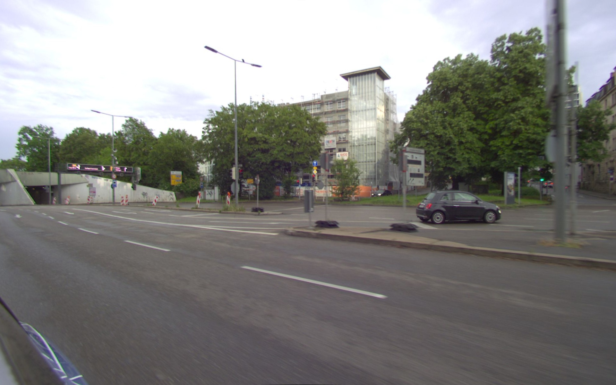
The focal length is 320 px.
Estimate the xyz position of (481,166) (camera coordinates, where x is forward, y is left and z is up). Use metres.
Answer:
(35.67, -19.83, 2.63)

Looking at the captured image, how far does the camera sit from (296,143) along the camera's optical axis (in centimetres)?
5243

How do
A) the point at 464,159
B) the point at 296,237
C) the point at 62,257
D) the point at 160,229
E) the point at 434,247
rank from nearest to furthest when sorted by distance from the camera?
1. the point at 434,247
2. the point at 62,257
3. the point at 296,237
4. the point at 160,229
5. the point at 464,159

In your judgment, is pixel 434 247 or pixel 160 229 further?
pixel 160 229

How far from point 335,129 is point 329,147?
3.66m

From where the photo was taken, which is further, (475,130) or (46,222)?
(475,130)

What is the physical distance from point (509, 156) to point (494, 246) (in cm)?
2980

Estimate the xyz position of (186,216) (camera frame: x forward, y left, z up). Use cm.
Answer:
(2247, 822, -170)

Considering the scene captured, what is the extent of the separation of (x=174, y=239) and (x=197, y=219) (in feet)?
31.4

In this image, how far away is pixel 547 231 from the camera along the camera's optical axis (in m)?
11.6

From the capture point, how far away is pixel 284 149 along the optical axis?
44.3 metres

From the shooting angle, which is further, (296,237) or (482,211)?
(482,211)

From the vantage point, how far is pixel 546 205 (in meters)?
28.4

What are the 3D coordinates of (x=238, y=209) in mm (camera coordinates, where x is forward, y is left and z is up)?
(23845, 4793, -1270)

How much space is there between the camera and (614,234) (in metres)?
9.60

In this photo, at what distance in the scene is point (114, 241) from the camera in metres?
10.2

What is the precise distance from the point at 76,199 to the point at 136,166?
25.4m

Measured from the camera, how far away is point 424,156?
2977 cm

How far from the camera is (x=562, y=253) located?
20.2 ft

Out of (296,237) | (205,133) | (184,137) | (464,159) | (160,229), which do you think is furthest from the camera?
(184,137)

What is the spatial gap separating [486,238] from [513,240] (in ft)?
2.01

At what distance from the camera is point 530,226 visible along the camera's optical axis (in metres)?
13.0

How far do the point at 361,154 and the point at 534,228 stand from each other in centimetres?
4898
